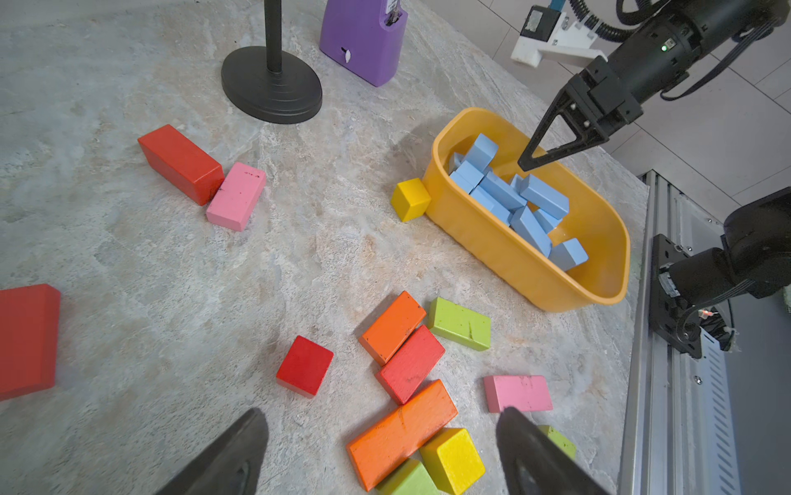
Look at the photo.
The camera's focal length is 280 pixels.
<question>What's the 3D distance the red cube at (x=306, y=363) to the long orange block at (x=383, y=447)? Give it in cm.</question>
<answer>7.7 cm</answer>
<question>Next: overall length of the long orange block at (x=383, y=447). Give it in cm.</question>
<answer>8.4 cm</answer>
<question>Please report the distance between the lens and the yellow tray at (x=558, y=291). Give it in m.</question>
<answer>0.275 m</answer>
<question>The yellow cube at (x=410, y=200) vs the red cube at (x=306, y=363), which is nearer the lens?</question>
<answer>The red cube</answer>
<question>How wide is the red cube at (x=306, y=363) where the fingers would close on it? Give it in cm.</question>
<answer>2.9 cm</answer>
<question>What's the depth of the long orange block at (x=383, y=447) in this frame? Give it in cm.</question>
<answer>19.2 cm</answer>
